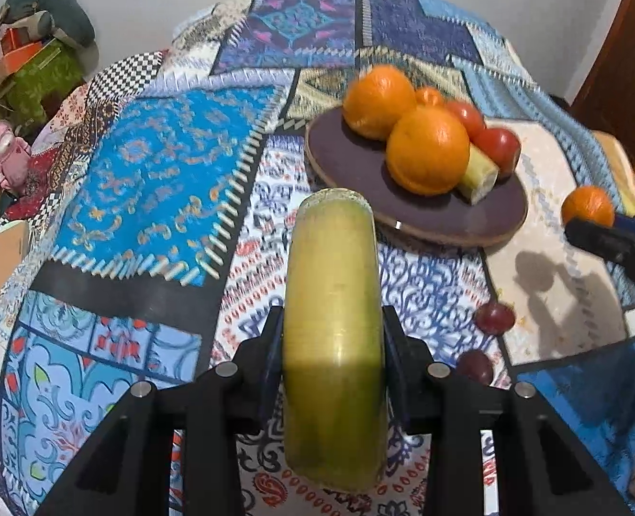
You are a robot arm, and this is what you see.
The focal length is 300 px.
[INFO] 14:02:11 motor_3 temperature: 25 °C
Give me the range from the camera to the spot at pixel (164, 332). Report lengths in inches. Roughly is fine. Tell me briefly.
6 inches.
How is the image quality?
The image is evenly lit and mostly clear, with slight softness.
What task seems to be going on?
Picking up produce
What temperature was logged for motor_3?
The logged temperature for motor_3 was 25 °C.
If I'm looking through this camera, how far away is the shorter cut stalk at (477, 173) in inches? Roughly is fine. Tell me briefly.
Looks like 7 inches.
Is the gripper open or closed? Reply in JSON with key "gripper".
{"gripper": "closed"}
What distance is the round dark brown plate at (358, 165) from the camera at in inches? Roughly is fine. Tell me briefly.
Maybe 8 inches.
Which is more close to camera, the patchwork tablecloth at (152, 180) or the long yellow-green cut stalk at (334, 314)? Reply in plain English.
The long yellow-green cut stalk, by the look of it.
